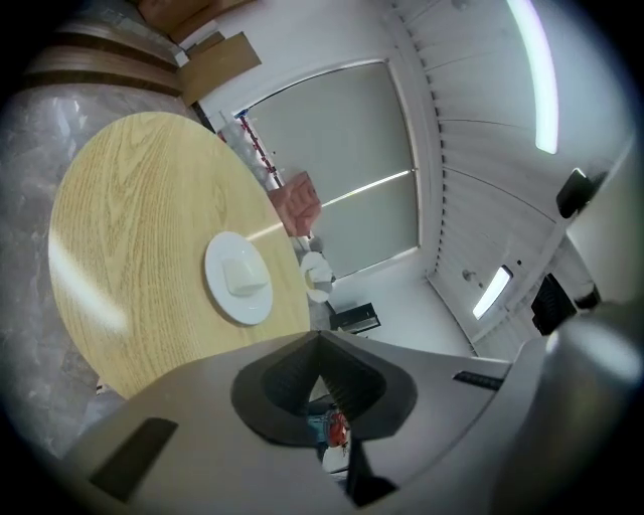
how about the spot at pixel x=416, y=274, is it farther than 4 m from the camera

no

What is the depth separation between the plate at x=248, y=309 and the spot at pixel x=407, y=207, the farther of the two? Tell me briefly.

The spot at pixel x=407, y=207 is 2.07 m farther back.

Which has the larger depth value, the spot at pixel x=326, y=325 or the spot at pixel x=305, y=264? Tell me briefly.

I'd go with the spot at pixel x=326, y=325.

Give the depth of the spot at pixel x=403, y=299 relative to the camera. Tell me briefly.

Close to 3.05 m.

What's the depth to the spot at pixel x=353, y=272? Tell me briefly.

Depth: 3.04 m.

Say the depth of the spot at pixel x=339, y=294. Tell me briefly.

3.15 m.

